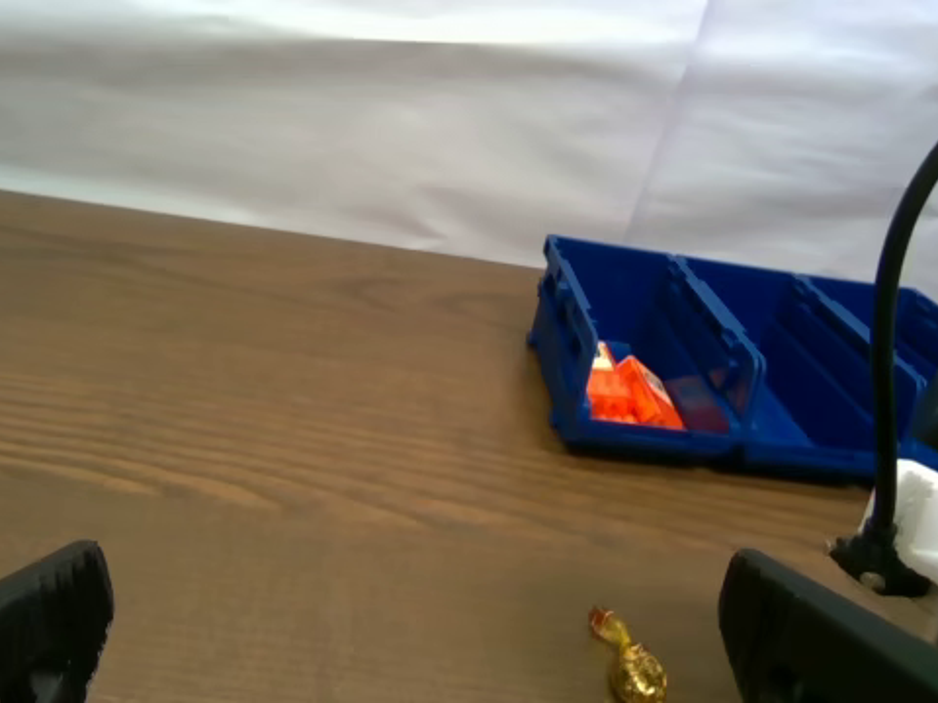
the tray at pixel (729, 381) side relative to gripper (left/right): Right
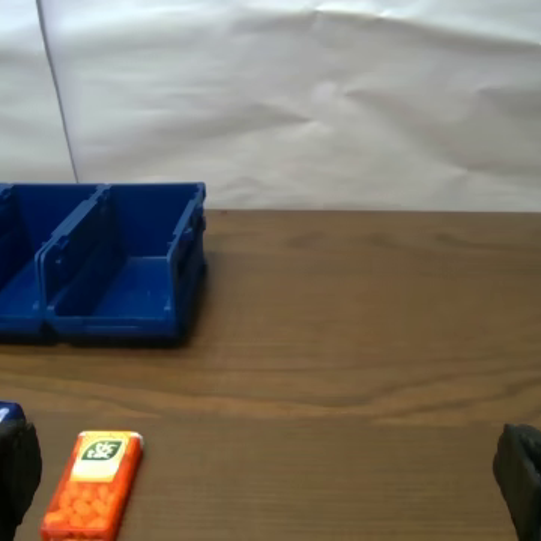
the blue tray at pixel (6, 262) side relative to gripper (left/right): Left
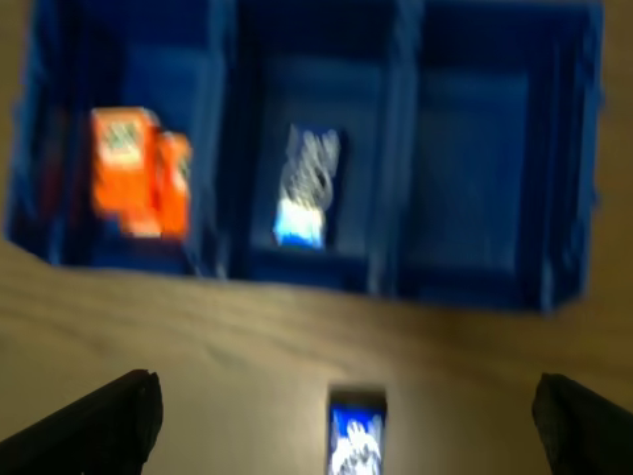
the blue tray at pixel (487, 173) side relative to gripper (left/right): Right
